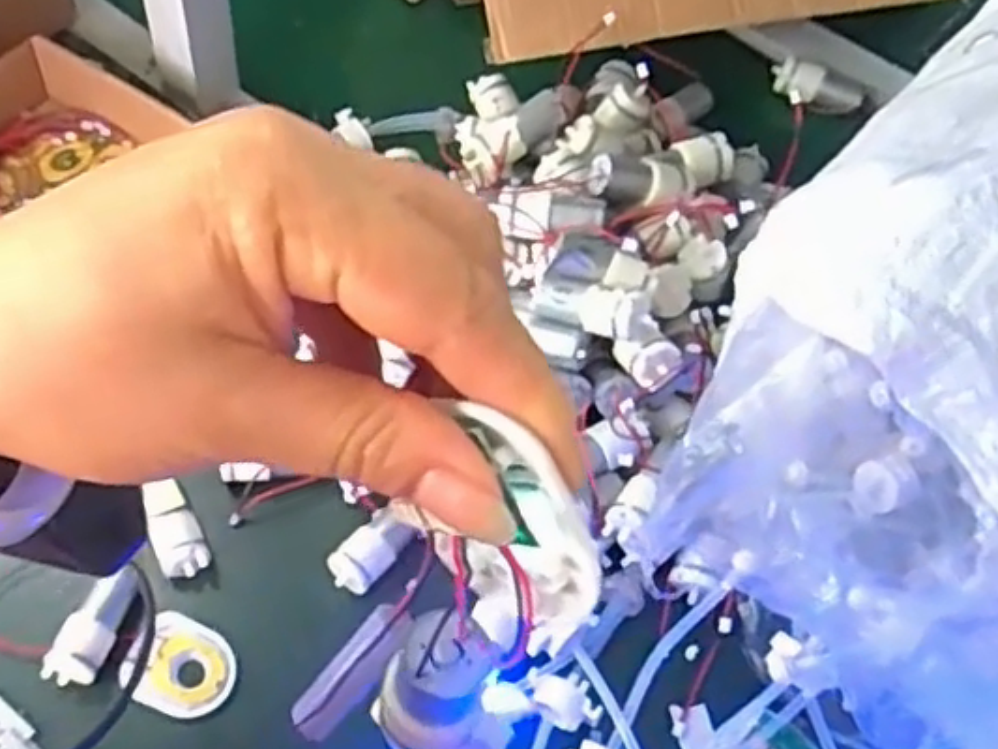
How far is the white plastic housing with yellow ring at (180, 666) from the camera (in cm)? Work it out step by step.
Opposite edges: (202, 623), (174, 720)
Real size ≈ 5.4 cm
Apparent size = √((202 − 174)² + (720 − 623)²) = 101 px
Focal length ≈ 1060 px
Depth = focal length × real size / apparent size = 1060 × 5.4 / 101 = 56.7 cm
